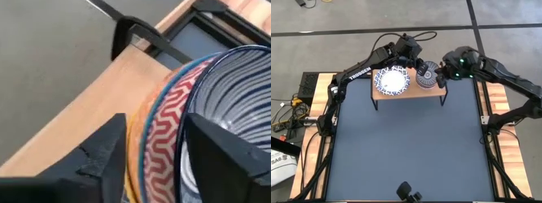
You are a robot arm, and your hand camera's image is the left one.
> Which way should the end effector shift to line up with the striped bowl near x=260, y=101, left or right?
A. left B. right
B
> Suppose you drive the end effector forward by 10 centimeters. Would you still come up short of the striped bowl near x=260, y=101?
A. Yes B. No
B
